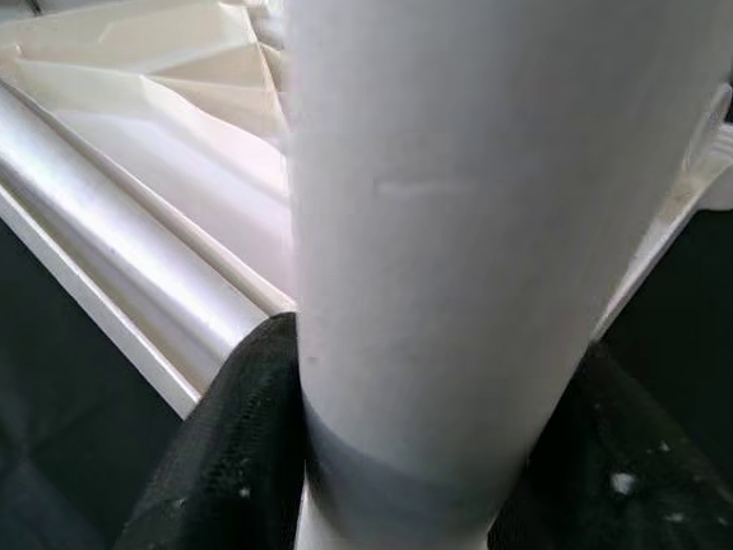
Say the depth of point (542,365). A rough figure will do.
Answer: 6 centimeters
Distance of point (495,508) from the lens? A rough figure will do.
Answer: 7 centimeters
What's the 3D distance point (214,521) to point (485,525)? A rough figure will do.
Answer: 4 centimeters
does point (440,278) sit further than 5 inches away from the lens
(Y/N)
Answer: N
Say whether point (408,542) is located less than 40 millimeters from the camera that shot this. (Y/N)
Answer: N
